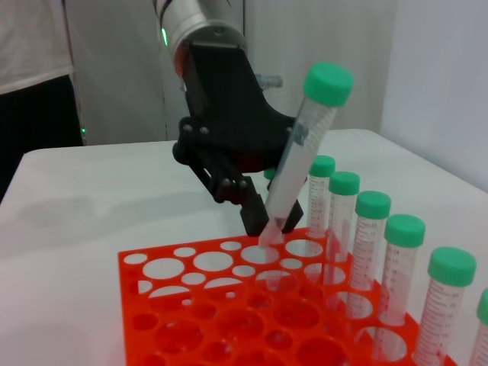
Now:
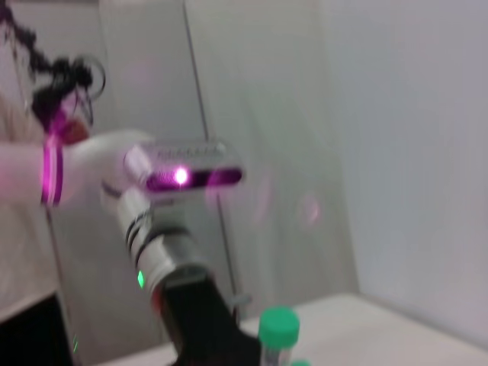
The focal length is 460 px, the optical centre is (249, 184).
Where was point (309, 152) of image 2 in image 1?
out of view
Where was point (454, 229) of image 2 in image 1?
out of view
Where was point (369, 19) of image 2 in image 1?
out of view
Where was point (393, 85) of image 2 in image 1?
out of view
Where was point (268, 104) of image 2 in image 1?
out of view
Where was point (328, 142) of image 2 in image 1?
out of view
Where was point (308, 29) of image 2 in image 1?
out of view
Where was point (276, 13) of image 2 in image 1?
out of view
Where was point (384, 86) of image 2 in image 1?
out of view
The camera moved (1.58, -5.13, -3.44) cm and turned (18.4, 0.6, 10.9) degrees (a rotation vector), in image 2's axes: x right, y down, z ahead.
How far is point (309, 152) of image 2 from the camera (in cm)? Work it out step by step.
Same point in image 1: out of view, so can't triangulate
Depth ≈ 95.9 cm
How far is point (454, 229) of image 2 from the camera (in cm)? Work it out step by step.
Same point in image 1: out of view, so can't triangulate
Depth ≈ 59.2 cm
